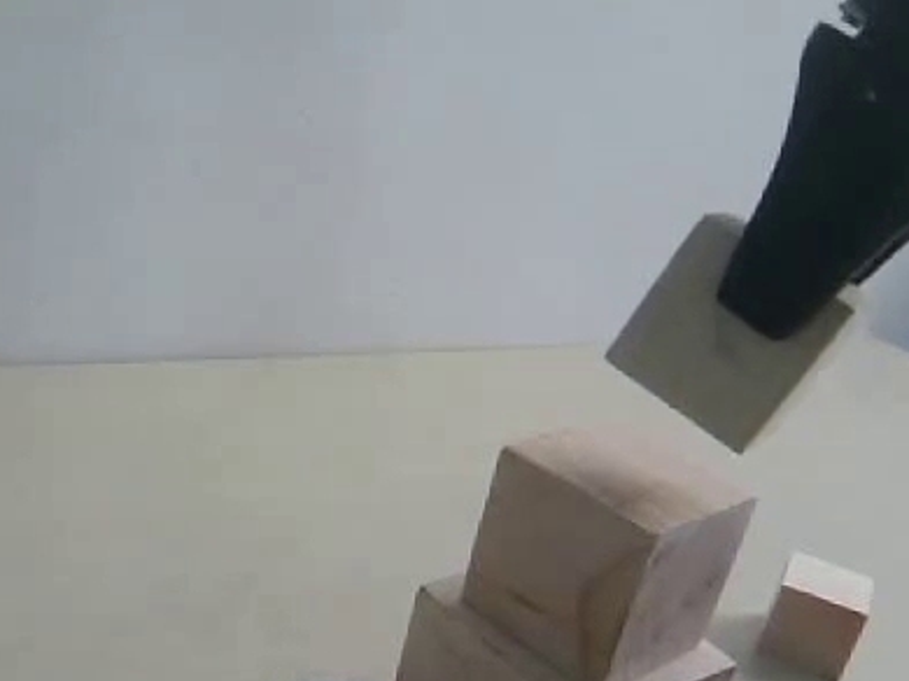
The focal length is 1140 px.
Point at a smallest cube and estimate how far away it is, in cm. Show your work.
Pixel: (823, 602)
Edges: (799, 666), (836, 568)
Apparent size = sqrt((836 - 799)**2 + (666 - 568)**2) = 105 px
Actual size ~ 5.0 cm
Distance = focal length * actual size / apparent size = 1140 * 5.0 / 105 = 54.3 cm
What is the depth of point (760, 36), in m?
0.861
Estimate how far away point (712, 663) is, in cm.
39.0
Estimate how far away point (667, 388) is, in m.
0.326
